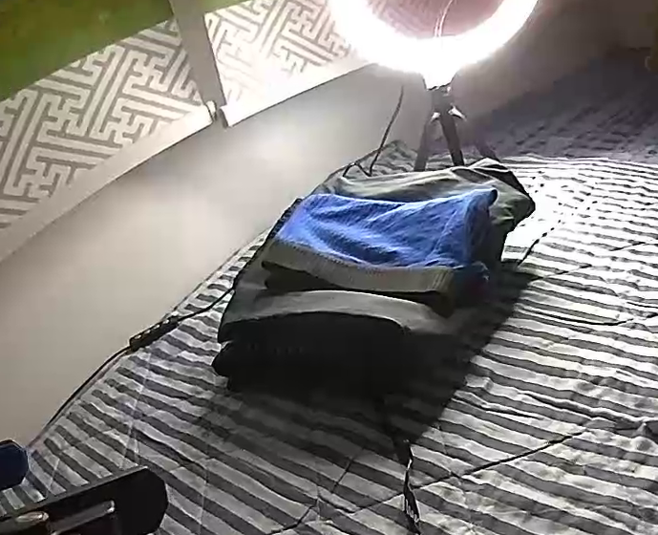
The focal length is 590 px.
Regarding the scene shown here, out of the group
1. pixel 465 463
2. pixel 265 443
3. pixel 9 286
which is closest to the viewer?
pixel 465 463

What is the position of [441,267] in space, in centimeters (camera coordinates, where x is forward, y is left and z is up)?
(50.5, -9.6, 0.1)

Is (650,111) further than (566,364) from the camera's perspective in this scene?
Yes

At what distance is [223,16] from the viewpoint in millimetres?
720

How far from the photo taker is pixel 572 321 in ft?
1.62

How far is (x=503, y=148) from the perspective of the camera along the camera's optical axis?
972mm

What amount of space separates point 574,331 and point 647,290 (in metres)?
0.09

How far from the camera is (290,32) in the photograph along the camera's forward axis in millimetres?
796

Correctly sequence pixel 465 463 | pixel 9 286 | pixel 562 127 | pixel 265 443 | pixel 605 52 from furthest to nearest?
1. pixel 605 52
2. pixel 562 127
3. pixel 9 286
4. pixel 265 443
5. pixel 465 463

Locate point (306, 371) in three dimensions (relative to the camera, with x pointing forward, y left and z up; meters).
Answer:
(0.520, 0.020, -0.090)

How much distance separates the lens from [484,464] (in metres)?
0.38

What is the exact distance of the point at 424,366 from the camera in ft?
1.52

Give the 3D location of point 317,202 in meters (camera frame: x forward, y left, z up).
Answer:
(0.645, 0.014, 0.071)

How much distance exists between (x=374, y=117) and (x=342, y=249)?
496 mm

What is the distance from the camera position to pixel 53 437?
64.6 cm

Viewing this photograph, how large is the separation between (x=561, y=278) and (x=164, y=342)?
473 millimetres

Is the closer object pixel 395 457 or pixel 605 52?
pixel 395 457

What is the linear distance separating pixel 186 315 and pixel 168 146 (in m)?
0.22

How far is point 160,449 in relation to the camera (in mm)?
537

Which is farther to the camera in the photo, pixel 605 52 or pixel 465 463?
pixel 605 52

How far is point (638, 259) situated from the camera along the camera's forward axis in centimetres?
54.8

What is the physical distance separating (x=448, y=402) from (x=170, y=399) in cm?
30.8

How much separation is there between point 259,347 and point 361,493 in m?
0.18
